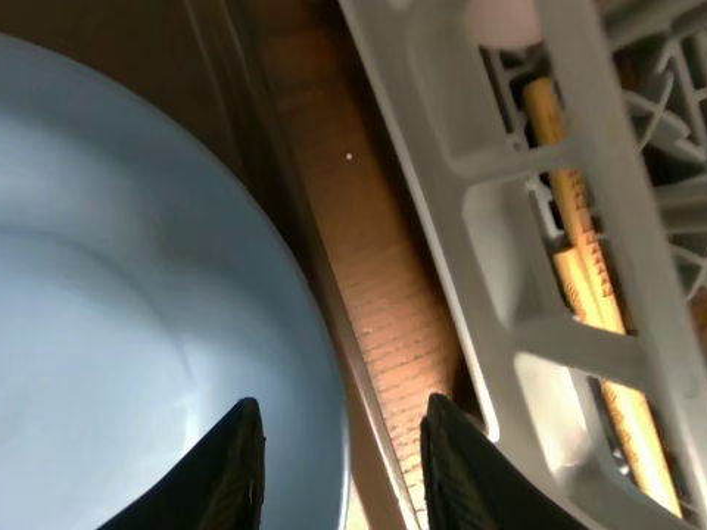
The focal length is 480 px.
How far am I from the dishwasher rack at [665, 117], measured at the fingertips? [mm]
~147 mm
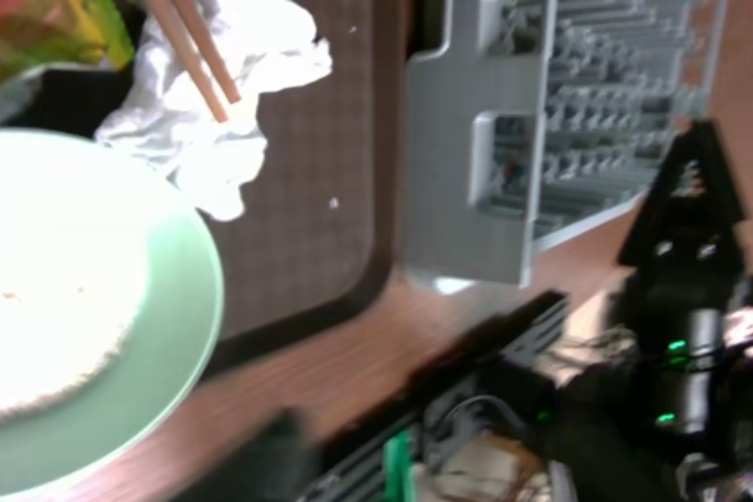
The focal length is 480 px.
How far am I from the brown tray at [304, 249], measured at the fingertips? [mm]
~206 mm
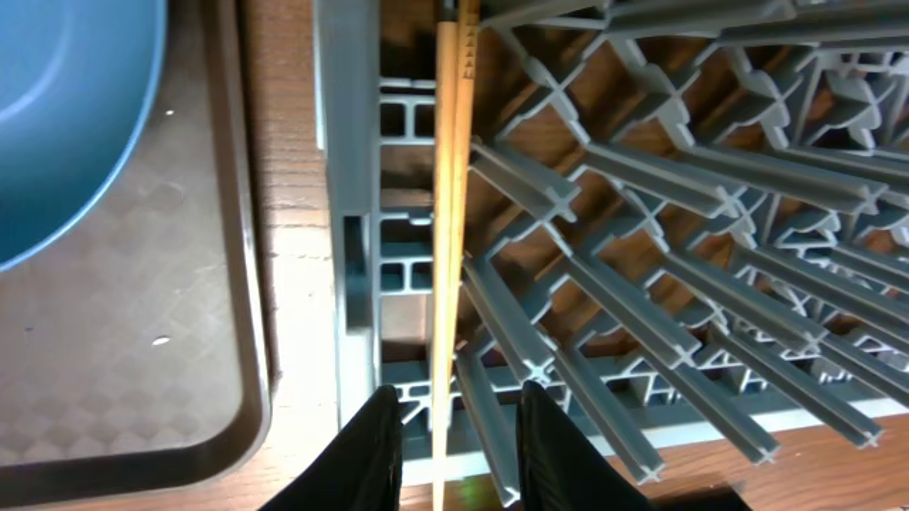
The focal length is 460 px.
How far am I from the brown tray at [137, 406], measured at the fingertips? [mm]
~195 mm
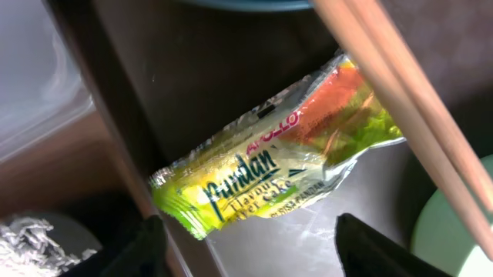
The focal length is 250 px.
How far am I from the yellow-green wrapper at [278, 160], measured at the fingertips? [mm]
~43 mm
